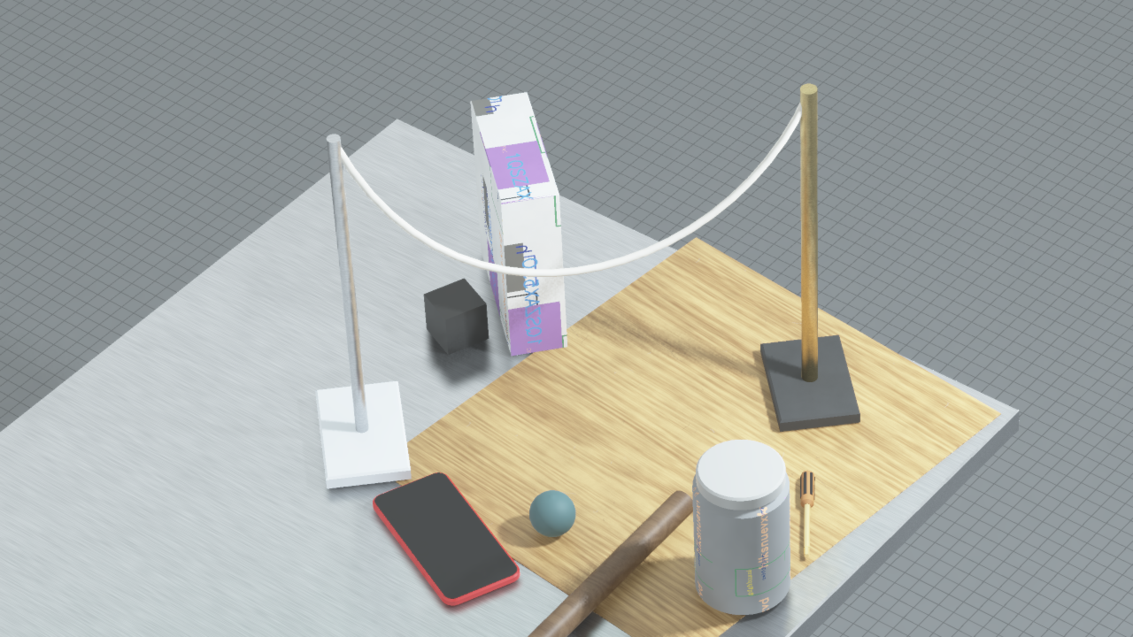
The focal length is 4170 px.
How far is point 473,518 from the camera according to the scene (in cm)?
382.6

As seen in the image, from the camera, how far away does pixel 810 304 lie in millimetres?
3875

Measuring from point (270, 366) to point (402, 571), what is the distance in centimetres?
31.7

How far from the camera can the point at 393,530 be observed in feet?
12.53

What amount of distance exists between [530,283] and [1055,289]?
128.9 centimetres

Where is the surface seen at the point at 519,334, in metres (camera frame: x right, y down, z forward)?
(-0.045, 0.016, 3.990)

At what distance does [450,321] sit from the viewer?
13.084 ft

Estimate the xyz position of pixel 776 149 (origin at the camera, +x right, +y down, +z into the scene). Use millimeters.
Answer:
(189, -153, 3754)

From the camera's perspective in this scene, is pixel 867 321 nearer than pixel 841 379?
No

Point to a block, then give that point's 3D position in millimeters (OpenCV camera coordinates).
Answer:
[456,316], at (-105, -2, 3988)

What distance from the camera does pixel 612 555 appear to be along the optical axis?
3.76 meters

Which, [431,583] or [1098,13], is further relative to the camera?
[1098,13]

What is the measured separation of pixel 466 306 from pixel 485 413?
115mm

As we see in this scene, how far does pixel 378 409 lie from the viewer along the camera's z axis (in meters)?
3.94

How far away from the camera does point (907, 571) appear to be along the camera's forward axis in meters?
4.72

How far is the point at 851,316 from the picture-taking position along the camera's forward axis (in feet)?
16.58

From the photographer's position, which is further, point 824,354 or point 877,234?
point 877,234

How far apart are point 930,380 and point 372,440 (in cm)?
53.3

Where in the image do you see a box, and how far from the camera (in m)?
(519, 222), 3.900 m
